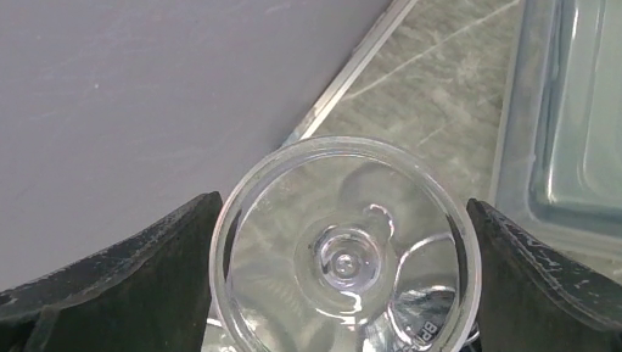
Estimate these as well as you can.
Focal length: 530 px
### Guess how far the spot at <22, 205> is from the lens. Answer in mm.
316 millimeters

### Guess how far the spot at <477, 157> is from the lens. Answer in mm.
499 millimeters

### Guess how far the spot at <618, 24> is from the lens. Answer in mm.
277 millimeters

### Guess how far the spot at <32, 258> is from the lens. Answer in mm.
362 millimeters

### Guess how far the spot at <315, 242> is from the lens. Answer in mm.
156 millimeters

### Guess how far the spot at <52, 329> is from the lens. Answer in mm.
74 millimeters

